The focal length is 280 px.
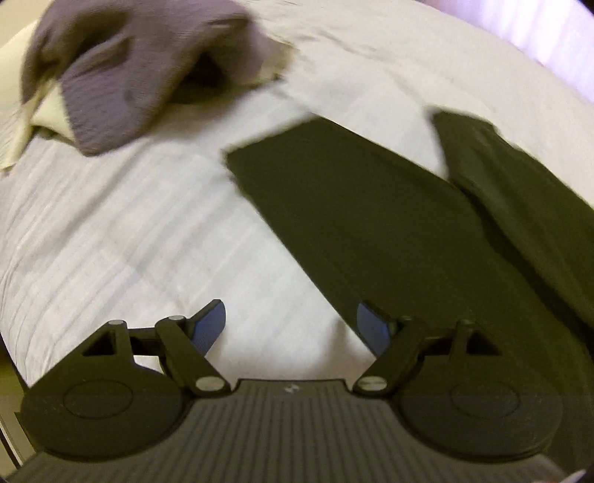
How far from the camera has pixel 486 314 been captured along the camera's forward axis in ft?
0.653

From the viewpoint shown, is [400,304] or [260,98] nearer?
[400,304]

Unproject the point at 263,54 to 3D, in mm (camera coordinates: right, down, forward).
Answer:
(-35, -244, 308)

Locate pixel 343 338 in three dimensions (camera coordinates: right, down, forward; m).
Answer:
(0.038, 0.069, 0.190)

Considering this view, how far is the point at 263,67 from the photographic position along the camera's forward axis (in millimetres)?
326

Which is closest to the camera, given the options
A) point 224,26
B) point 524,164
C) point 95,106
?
point 224,26

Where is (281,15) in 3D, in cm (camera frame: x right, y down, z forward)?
(-1.9, -51.1, 48.4)

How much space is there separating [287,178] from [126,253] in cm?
16.8

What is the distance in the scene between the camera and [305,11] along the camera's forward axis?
50.3 cm

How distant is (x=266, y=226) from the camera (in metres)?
0.240

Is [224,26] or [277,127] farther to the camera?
[277,127]

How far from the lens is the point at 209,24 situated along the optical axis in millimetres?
179

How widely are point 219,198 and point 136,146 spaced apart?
125mm

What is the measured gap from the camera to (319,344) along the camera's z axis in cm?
18.9

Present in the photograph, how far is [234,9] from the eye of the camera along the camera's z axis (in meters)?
0.181

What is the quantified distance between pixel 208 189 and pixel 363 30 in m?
0.504

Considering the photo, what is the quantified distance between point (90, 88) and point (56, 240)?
0.563 feet

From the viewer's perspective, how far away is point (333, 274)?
21.5cm

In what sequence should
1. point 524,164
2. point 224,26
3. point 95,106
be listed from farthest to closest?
1. point 524,164
2. point 95,106
3. point 224,26

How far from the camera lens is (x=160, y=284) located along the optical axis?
0.217 meters

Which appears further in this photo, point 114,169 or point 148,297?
point 114,169

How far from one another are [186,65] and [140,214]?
14.9 cm

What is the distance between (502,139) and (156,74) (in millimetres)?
452
